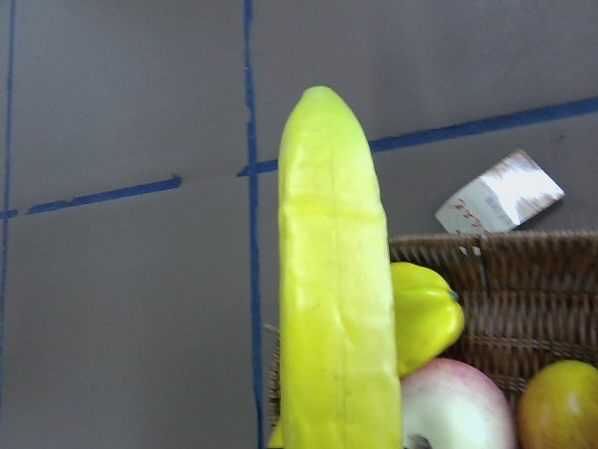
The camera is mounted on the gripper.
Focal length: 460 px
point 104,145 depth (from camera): 52.1 cm
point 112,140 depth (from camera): 51.5 cm
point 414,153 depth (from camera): 34.8 cm
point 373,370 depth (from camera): 11.8 cm
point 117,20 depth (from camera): 53.0 cm
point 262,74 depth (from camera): 42.2 cm
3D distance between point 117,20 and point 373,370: 54.6 cm
